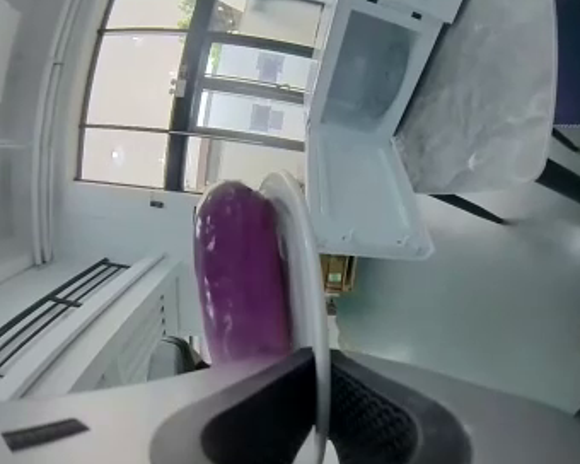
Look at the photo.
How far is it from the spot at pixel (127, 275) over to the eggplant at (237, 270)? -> approx. 12.1 feet
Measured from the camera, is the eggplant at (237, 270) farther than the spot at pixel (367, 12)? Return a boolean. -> false
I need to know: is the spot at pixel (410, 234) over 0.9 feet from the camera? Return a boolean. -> true
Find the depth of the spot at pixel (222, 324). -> approx. 0.4 feet
